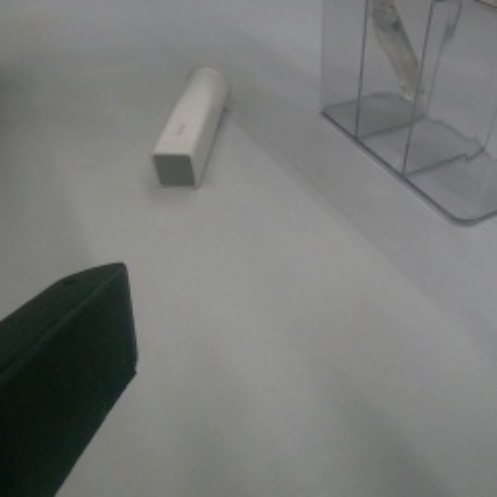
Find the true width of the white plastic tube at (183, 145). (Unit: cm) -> Approx. 2.3 centimeters.
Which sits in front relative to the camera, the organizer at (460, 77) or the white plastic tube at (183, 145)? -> The organizer.
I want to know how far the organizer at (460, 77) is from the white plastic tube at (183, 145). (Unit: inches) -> Approx. 4.8 inches.
